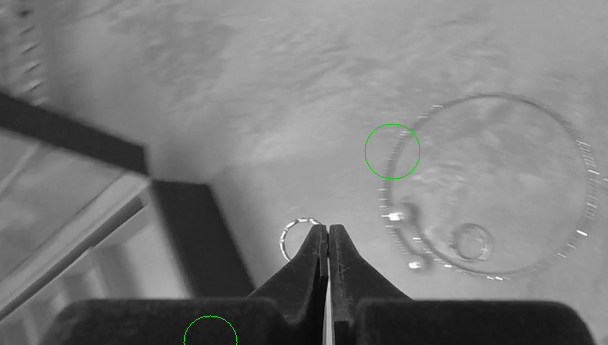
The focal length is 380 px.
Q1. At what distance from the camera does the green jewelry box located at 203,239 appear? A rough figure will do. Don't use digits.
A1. Twenty-seven centimetres.

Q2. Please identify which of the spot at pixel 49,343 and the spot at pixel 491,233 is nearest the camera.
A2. The spot at pixel 49,343.

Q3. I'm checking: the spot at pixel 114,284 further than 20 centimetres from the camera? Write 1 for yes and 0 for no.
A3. 1

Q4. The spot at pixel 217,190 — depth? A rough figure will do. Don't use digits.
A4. Thirty-one centimetres.

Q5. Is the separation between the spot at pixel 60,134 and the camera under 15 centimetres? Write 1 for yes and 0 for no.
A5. 0

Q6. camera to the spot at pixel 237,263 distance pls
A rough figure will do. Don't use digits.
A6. Twenty-eight centimetres.

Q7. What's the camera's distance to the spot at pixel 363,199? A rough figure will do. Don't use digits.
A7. Twenty-five centimetres.

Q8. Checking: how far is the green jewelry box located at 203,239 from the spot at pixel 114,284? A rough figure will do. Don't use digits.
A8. Seven centimetres.

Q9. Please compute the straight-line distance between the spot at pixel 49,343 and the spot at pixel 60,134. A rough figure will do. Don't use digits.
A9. Twenty-three centimetres.

